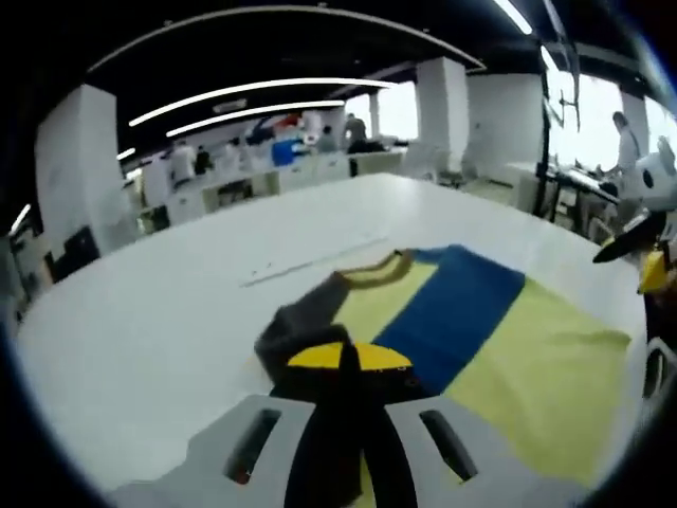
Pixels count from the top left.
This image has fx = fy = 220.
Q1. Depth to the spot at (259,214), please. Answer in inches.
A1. Looks like 27.1 inches.

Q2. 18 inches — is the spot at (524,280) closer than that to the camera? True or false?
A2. true

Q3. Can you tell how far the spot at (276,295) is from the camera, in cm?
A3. I'd estimate 31.4 centimetres.

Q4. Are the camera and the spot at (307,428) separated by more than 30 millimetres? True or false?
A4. true

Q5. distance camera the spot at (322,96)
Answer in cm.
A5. Estimated at 569.1 centimetres.

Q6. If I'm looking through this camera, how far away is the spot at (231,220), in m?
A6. Close to 0.668 metres.

